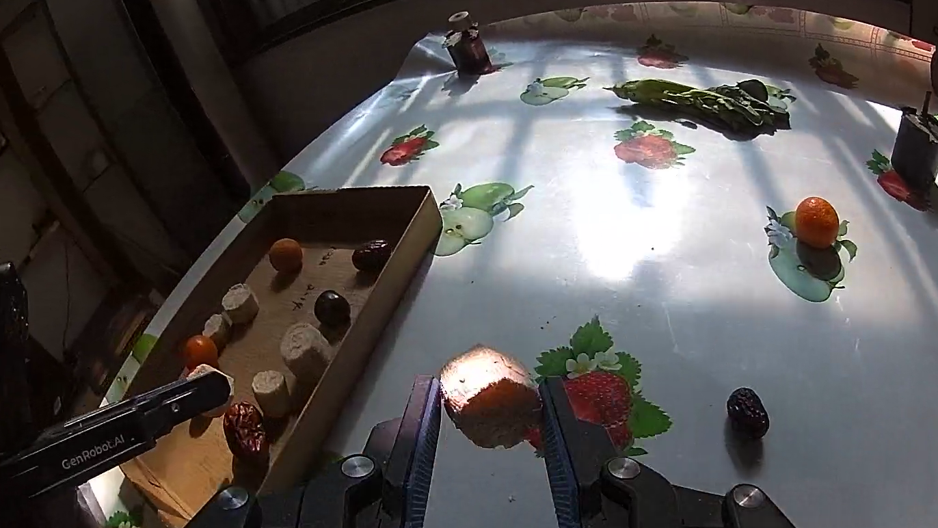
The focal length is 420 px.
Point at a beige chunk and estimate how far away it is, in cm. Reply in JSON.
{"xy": [489, 392], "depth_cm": 10.5}
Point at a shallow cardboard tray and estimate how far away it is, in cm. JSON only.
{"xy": [189, 464], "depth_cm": 22.8}
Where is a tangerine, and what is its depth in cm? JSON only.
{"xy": [815, 217], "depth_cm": 21.0}
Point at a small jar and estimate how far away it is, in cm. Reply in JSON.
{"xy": [465, 47], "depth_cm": 57.7}
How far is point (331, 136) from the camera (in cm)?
51.2
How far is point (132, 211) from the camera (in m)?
1.402
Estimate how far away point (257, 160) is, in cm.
173.8
